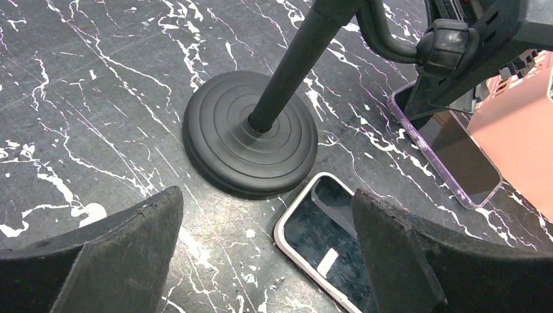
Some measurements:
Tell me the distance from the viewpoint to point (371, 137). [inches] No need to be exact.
around 11 inches
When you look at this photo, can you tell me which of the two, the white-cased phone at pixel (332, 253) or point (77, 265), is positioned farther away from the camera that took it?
the white-cased phone at pixel (332, 253)
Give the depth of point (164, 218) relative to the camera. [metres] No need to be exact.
around 0.12 metres
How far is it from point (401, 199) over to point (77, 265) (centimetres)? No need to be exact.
around 26 centimetres
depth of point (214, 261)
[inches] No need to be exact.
around 7 inches
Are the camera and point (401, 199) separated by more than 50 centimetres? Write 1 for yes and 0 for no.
0
